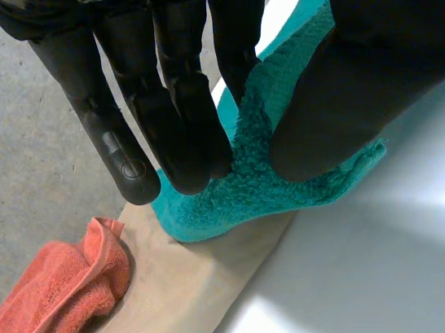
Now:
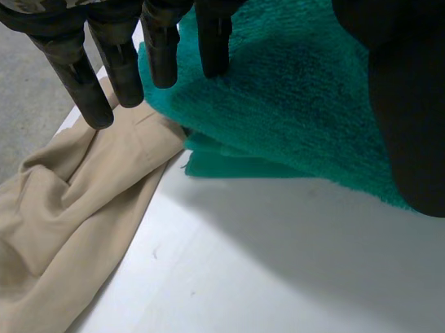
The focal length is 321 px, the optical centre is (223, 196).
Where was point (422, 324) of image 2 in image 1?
out of view
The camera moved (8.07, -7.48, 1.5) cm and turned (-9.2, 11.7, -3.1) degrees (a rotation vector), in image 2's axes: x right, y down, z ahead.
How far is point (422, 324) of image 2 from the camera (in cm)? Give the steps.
In image 1: out of view, so can't triangulate
Estimated depth ≈ 10.5 cm
